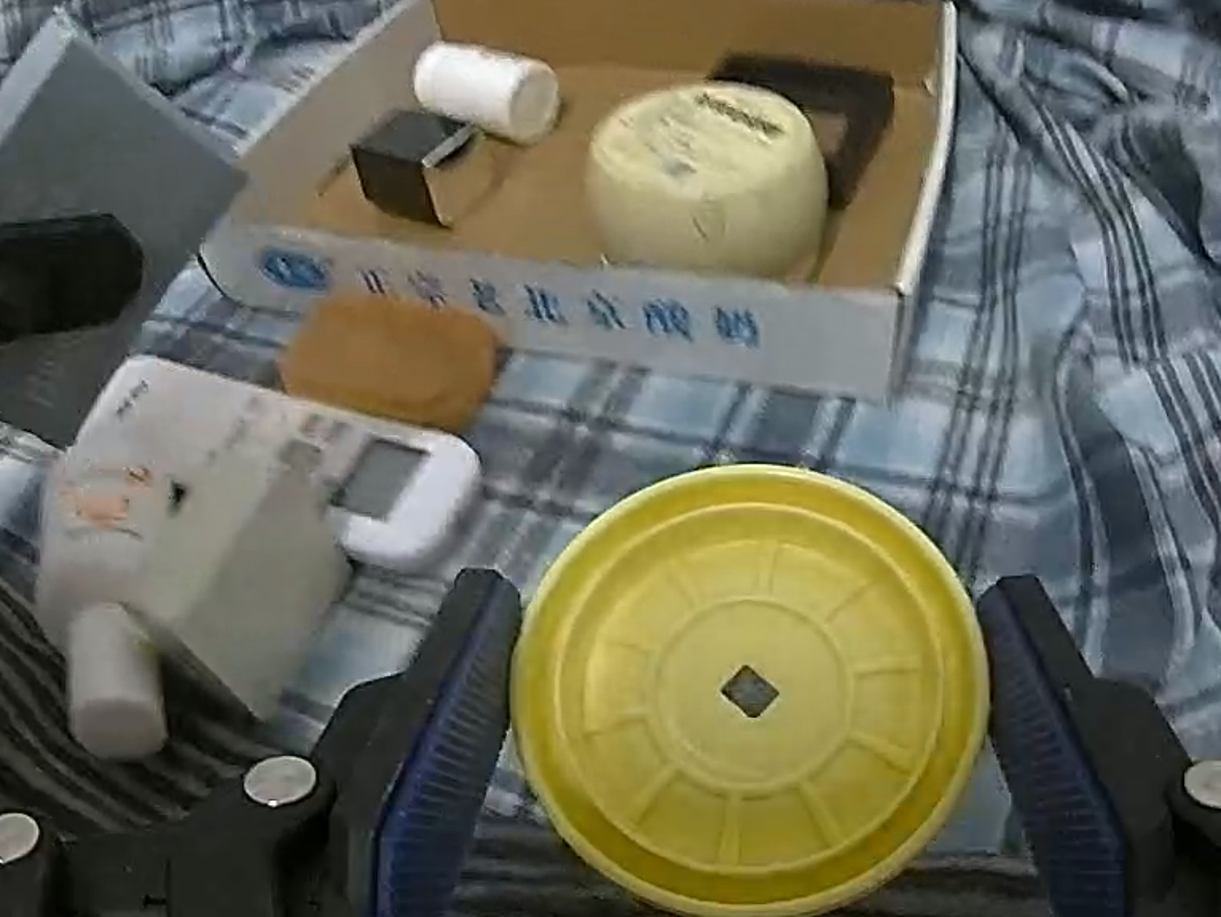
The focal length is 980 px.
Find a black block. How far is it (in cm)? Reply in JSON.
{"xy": [408, 169], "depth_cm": 32.5}
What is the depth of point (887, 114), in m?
0.362
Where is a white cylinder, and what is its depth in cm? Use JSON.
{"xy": [488, 90], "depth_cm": 36.5}
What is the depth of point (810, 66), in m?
0.381
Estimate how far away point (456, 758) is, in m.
0.090
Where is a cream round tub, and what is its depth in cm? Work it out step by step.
Location: (706, 193)
Endpoints: (583, 167), (828, 187)
Size in pixels = √((828 - 583)² + (187 - 167)²) = 246 px
True size ≈ 7.1 cm
Distance from the camera = focal length × true size / size in pixels = 980 × 7.1 / 246 = 28.3 cm
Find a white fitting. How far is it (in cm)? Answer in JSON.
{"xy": [193, 584], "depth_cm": 18.4}
